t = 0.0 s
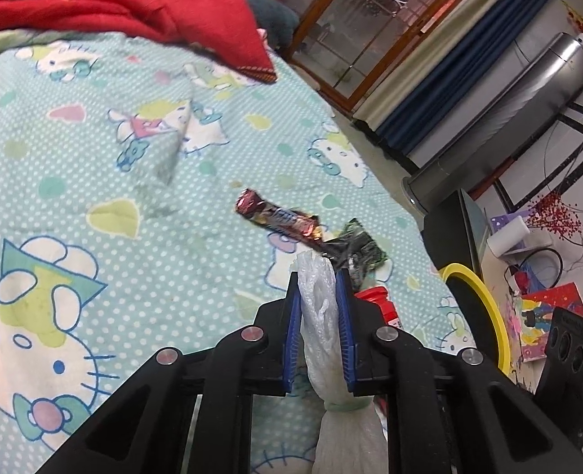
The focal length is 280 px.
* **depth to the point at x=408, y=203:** 176.7 cm.
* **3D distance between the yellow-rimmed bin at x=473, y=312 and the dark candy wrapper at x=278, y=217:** 55.1 cm.
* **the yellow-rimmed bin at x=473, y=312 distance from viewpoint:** 51.4 cm.
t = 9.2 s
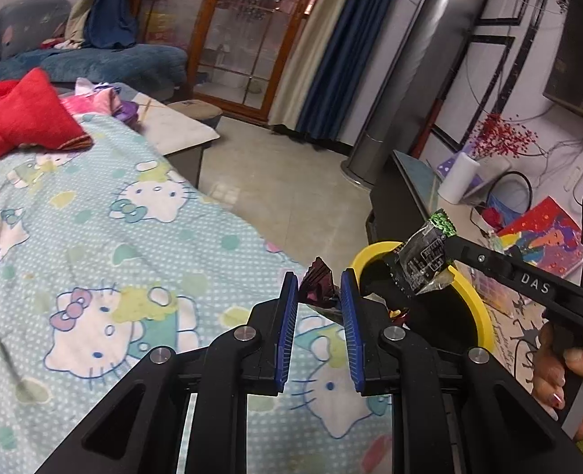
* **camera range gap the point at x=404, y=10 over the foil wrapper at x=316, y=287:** 123.8 cm.
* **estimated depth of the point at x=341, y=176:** 183.8 cm.
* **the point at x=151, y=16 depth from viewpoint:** 167.0 cm.
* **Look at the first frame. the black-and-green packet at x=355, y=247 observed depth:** 22.4 cm.
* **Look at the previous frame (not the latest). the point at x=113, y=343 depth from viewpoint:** 11.2 cm.
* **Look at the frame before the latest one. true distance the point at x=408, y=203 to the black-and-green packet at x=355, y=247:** 173.0 cm.
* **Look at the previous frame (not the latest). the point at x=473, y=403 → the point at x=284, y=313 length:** 6.8 cm.
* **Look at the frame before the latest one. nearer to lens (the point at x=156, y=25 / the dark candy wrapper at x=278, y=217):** The dark candy wrapper at x=278, y=217.
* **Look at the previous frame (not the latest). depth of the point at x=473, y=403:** 4.8 cm.
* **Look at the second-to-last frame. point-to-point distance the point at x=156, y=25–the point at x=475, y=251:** 109.9 cm.
